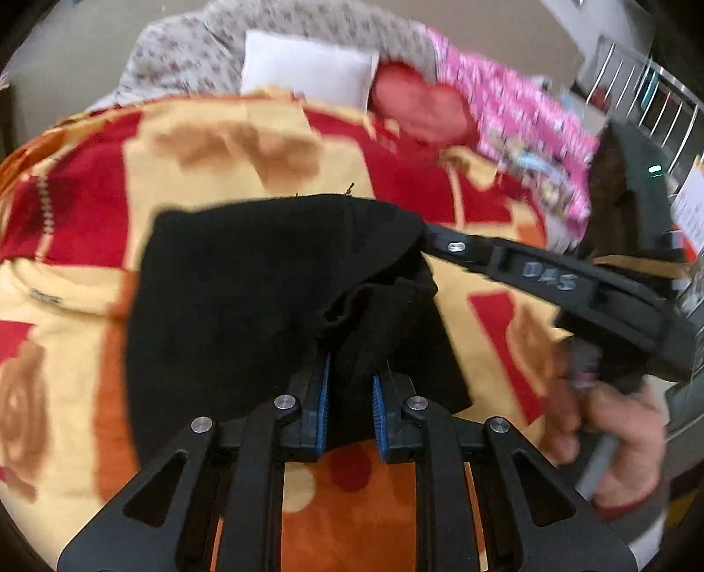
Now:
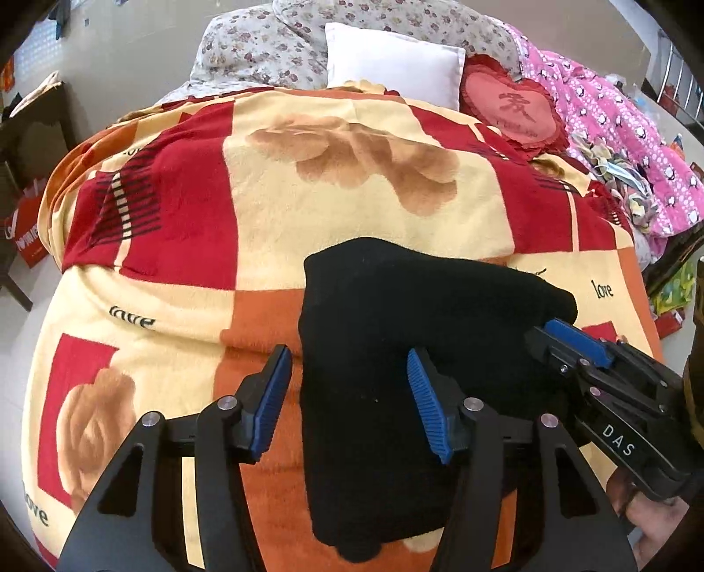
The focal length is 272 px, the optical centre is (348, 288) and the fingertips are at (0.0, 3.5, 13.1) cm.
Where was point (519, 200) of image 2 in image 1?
[390, 180]
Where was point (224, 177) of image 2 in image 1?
[125, 175]
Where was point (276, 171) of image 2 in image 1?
[166, 169]
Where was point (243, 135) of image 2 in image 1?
[144, 138]
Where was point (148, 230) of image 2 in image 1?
[63, 224]
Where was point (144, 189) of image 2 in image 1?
[63, 189]
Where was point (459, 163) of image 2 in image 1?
[325, 152]
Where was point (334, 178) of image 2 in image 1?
[210, 172]
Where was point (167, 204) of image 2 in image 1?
[79, 200]
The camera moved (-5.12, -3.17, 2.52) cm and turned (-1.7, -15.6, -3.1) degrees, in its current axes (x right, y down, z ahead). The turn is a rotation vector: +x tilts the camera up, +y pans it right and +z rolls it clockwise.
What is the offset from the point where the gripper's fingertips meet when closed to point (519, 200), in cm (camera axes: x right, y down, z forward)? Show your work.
In image 1: (390, 180)
Lens distortion: too large to triangulate
Depth ~ 23.0 cm
Right of the camera ~ 17.7 cm
Down from the camera ~ -9.1 cm
Offset = (right, down, depth) - fingertips = (17.7, -9.1, 23.0) - (0.0, 3.5, 13.1) = (17.7, -12.6, 9.9) cm
Would the fingertips close on that exact spot? no
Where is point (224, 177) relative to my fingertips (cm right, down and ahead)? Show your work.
In image 1: (125, 175)
Lens distortion: too large to triangulate
Depth ~ 20.1 cm
Right of the camera ~ -10.6 cm
Down from the camera ~ -9.5 cm
Offset = (right, down, depth) - fingertips = (-10.6, -9.5, 20.1) - (0.0, 3.5, 13.1) = (-10.6, -13.0, 7.0) cm
Would the fingertips close on that exact spot? no
